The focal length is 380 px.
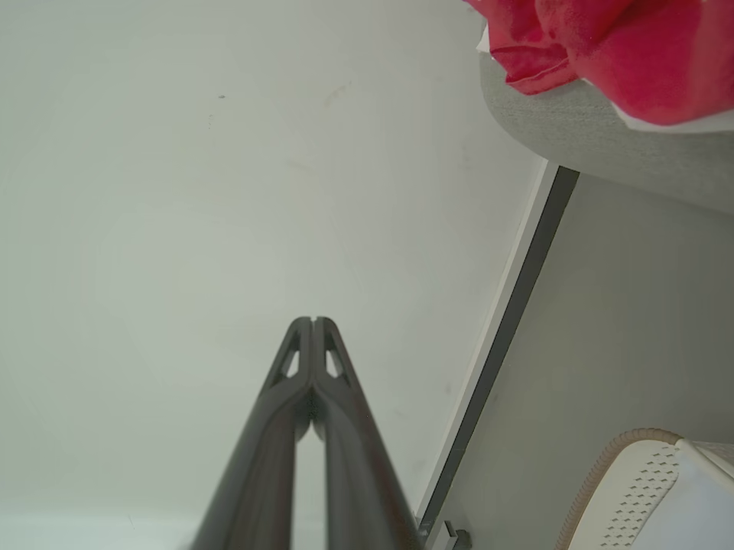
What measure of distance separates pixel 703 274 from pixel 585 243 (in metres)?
0.201

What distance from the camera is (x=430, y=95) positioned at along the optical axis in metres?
0.593

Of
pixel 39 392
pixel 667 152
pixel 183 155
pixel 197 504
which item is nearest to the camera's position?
pixel 667 152

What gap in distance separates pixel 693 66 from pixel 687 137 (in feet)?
0.297

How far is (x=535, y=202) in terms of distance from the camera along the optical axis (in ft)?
2.260

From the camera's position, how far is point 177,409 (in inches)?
28.87

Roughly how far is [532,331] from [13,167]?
96.2 cm

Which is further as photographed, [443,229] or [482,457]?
[482,457]

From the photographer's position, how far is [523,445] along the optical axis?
757mm

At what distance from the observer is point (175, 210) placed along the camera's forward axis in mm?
584

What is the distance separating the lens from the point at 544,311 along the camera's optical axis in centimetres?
75.6

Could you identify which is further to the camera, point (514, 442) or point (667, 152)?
point (514, 442)

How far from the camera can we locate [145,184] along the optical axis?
22.05 inches

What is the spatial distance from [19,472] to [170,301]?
63.0cm

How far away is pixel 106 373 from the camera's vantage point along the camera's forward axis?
67.1 centimetres

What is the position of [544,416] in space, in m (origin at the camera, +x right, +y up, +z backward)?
(0.330, -0.267, -0.714)

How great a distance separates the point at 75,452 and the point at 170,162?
0.709 m

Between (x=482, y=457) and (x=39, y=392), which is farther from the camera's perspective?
(x=482, y=457)

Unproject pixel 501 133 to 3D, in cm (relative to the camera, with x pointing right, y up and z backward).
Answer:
(20.9, 22.4, -63.5)

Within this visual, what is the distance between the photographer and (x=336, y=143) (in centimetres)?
59.3

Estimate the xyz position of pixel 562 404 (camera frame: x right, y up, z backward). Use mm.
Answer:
(344, -231, -682)

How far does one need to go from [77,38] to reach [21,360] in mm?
592

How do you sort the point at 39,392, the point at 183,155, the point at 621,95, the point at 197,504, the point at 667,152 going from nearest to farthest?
the point at 621,95
the point at 667,152
the point at 183,155
the point at 39,392
the point at 197,504
